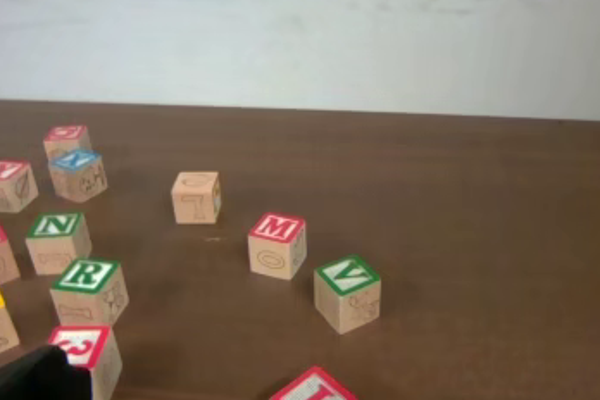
Question: If this picture were rotated 90 degrees clockwise, which of the green-faced cube at pixel (345, 280) or the red-faced cube at pixel (4, 183) would be further left?
Answer: The green-faced cube

Question: Sweeping the green-faced cube at pixel (345, 280) farther from the red-faced cube at pixel (4, 183): fingers go on which side of the green-faced cube at pixel (345, 280), right or left, in the camera view?
Answer: Left

Question: Should a hand pushing the red-faced cube at pixel (4, 183) toward the gripper rest on its right side, camera's view?
Answer: No

